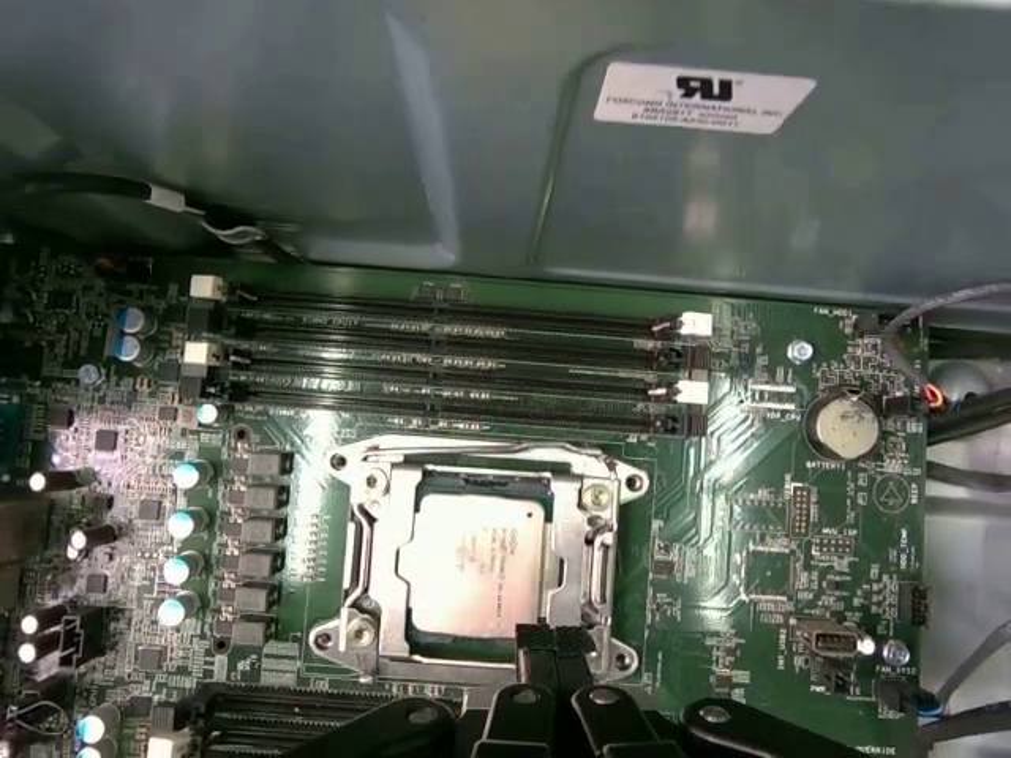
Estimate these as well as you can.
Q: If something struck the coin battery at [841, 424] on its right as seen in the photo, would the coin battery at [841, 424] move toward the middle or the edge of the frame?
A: the middle
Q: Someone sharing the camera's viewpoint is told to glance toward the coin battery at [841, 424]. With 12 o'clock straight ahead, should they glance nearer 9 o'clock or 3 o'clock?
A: 3 o'clock
